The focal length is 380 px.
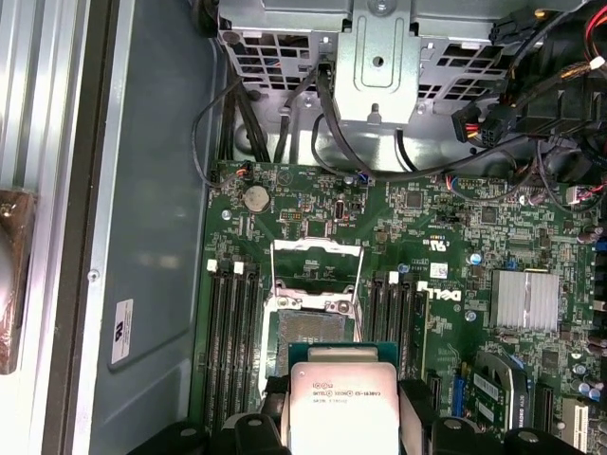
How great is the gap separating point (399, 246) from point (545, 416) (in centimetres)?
16.2

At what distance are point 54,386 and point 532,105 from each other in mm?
278

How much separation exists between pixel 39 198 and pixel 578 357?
465 mm

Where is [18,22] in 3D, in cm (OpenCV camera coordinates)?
(-26.0, -19.2, 34.0)

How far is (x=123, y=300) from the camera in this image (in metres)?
0.187

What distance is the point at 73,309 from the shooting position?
0.487 feet

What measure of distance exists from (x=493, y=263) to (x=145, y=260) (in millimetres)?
247

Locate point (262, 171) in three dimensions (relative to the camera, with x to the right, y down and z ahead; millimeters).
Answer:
(-33, -49, 299)

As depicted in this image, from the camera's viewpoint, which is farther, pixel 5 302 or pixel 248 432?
pixel 5 302

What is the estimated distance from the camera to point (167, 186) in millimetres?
222

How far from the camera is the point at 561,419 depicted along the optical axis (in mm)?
279

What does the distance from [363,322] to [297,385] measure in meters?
0.150

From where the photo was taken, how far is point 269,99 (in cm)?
31.9

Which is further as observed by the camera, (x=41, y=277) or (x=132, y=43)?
(x=41, y=277)

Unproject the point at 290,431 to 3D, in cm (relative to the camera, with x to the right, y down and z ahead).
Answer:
(-0.5, 7.8, 14.5)

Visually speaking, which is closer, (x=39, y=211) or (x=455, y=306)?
(x=455, y=306)

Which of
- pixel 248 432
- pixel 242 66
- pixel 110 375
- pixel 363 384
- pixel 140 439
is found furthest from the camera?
pixel 242 66

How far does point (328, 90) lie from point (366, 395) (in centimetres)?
17.1

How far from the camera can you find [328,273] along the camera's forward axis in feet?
0.961

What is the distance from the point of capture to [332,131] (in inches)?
9.12

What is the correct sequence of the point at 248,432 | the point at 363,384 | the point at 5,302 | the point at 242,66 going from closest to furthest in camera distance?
the point at 248,432, the point at 363,384, the point at 242,66, the point at 5,302

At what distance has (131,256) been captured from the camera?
0.186 m

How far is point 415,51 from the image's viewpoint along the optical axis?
21.6 cm
